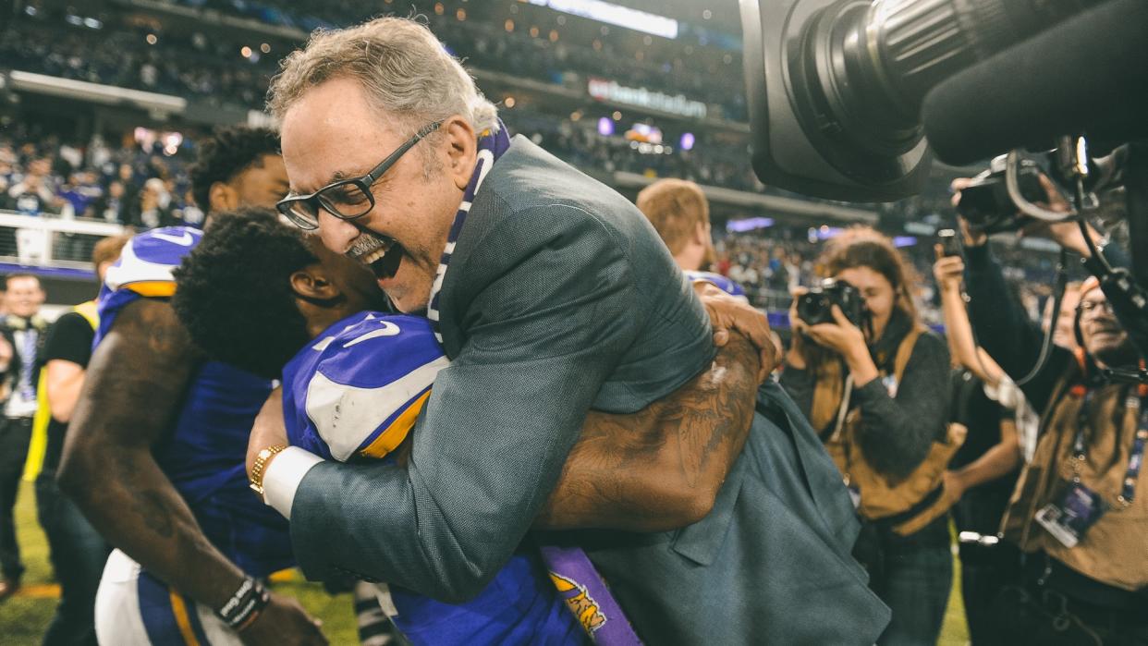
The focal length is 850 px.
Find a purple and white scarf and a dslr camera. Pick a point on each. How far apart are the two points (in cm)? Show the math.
Purple and white scarf: at (480, 174), depth: about 93.5 cm
Dslr camera: at (996, 198), depth: about 134.5 cm
Gap in the image plane: about 77.5 cm
Depth gap = 134.5 - 93.5 = 41.0 cm
Straight-line distance = sqrt(gap in the image plane^2 + depth gap^2) = sqrt(77.5^2 + 41.0^2) = 87.7 cm
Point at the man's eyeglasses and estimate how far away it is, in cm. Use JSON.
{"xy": [345, 191], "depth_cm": 91.9}
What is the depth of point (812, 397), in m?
1.839
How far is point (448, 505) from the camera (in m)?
0.760
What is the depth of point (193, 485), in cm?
123.6
